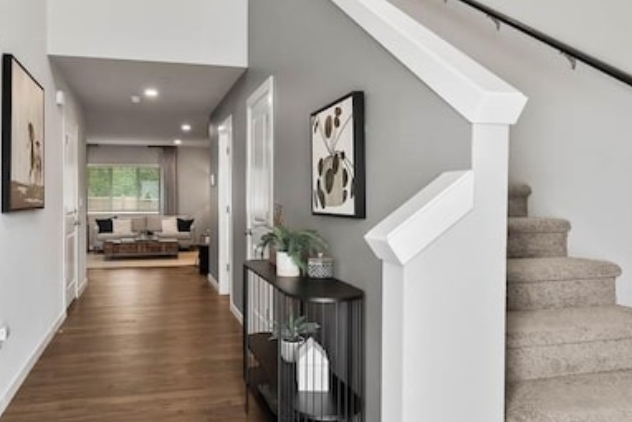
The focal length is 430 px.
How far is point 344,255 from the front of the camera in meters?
2.11

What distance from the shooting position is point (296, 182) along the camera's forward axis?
2.72 metres

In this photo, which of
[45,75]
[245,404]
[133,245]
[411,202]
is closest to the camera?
[411,202]

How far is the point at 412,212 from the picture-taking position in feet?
4.20

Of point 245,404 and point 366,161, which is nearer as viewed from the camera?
point 366,161

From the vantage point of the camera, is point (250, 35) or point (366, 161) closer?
point (366, 161)

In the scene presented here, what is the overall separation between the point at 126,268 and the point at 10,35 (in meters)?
5.59

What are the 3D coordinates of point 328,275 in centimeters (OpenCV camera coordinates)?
(4, 31, 219)

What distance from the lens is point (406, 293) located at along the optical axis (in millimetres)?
1250

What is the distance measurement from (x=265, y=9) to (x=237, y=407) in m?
2.78

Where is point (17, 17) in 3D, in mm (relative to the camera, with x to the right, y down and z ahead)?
(-1844, -1198, 2349)

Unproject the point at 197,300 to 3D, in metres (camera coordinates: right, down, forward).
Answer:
(-1.44, 1.06, 5.01)

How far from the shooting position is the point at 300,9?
2570 millimetres

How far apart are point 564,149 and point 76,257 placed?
493 centimetres

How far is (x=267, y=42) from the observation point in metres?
3.21

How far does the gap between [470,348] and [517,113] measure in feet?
2.26

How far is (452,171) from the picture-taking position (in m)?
1.41

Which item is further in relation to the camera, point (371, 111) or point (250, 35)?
point (250, 35)

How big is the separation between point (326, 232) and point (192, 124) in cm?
555

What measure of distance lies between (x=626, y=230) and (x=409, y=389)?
1563mm

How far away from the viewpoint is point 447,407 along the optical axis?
133 cm

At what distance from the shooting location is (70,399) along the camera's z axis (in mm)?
2415

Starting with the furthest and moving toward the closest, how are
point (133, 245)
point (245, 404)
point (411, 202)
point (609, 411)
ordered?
point (133, 245) > point (245, 404) > point (609, 411) > point (411, 202)
